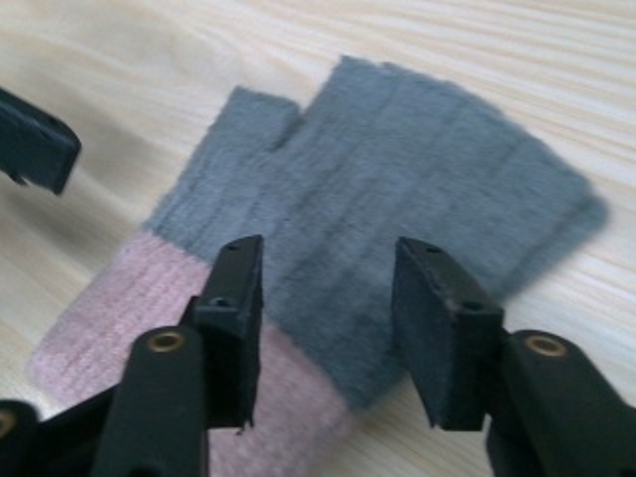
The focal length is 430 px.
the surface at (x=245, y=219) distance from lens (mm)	147
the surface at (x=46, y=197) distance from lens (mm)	179
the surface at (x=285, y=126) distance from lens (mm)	159
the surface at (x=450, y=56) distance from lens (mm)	177
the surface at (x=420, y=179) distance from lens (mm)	148
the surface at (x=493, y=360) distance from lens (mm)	73
